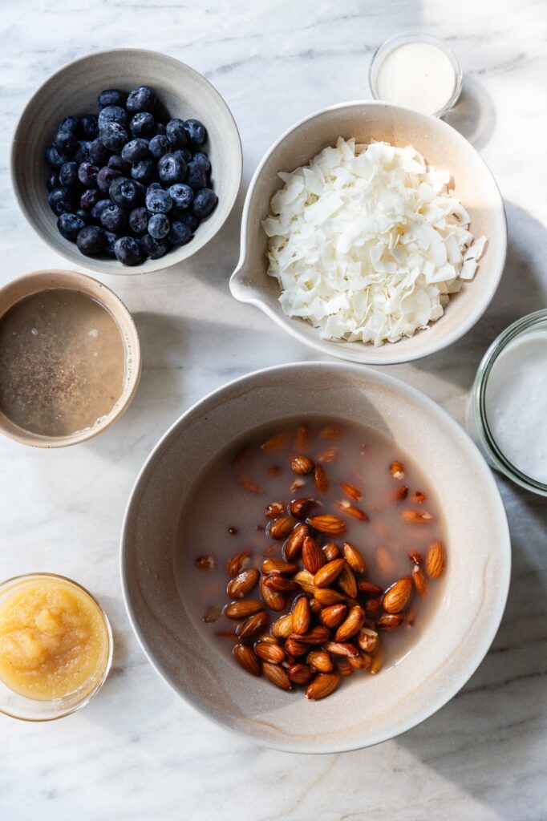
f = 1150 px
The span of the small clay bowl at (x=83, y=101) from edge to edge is fourteen centimetres.
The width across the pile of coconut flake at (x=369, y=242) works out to thirteen centimetres.
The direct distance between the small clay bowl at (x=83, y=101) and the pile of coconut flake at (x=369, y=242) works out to twenty centimetres.
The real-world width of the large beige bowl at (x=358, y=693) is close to twenty-three centimetres.
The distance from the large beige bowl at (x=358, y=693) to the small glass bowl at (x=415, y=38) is forty-one centimetres.
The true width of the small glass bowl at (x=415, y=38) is six centimetres.
